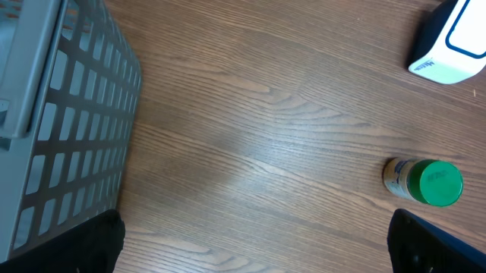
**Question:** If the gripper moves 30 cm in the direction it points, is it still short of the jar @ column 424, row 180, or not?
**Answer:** No.

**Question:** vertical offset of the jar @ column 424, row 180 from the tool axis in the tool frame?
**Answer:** Down: 13.3 cm.

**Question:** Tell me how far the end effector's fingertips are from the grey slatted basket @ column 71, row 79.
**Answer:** 16.4 cm.

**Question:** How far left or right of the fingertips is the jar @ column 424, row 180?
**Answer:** Right: 25.2 cm.

